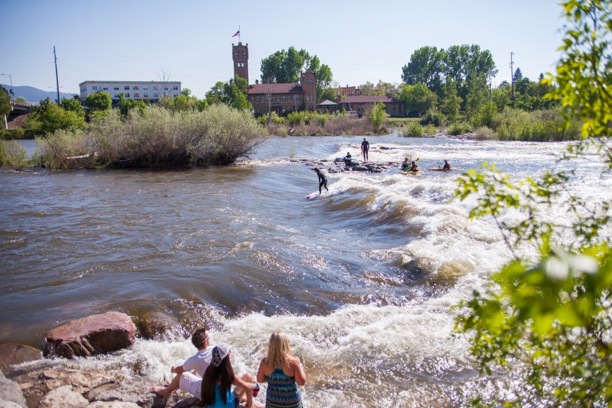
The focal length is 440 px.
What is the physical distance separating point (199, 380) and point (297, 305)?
3.65m

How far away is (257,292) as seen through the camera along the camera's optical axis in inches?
373

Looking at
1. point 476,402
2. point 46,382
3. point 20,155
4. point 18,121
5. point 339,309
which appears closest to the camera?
point 476,402

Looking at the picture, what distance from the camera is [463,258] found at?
1091 centimetres

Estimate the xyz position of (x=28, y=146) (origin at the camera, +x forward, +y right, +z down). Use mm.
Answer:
(48125, -30173, -6236)

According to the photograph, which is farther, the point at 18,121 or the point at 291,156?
the point at 18,121

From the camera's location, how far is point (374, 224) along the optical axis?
1561cm

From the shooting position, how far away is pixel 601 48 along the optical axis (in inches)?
99.5

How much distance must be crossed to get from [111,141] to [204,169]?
6.39 meters

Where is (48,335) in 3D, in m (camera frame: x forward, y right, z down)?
(7.04, -4.09, 2.09)

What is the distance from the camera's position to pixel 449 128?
67.6m

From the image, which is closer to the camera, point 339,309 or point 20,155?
point 339,309

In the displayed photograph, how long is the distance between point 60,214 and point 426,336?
14.6 meters

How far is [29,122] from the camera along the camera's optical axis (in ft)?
226

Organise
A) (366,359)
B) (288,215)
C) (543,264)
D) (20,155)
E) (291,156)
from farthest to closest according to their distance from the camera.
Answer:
(291,156) > (20,155) > (288,215) > (366,359) > (543,264)

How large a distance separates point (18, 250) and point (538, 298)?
14.0 meters

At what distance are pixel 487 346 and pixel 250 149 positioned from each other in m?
31.8

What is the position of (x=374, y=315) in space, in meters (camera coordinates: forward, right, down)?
(8.17, 1.26, 2.05)

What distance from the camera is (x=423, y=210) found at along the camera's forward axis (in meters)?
15.7

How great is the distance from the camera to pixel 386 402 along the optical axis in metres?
5.66

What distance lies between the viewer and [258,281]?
10062 millimetres

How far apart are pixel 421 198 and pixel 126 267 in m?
12.8

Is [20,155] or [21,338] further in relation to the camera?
[20,155]
